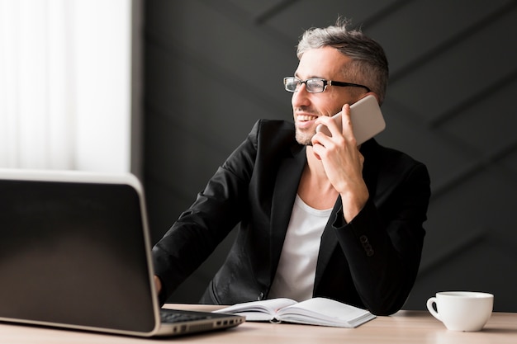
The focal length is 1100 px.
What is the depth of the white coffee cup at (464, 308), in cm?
146.1
